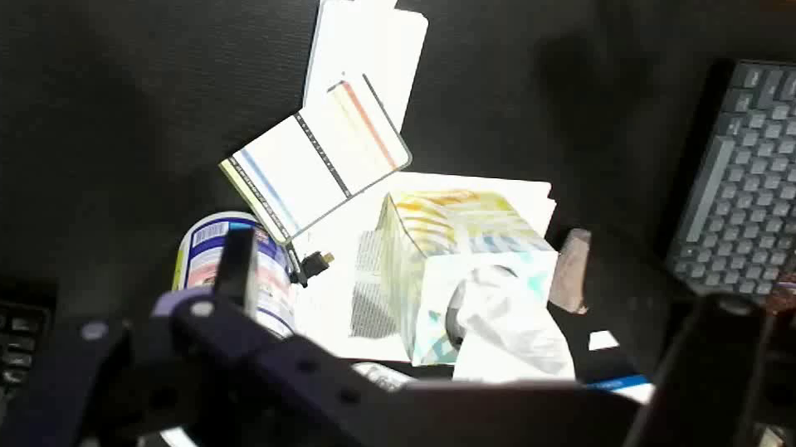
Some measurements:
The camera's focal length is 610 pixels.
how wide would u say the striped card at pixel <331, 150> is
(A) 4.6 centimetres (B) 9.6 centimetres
B

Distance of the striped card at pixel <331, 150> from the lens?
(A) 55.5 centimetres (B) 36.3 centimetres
A

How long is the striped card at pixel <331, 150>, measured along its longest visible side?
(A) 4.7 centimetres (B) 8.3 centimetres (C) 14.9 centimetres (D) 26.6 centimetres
C

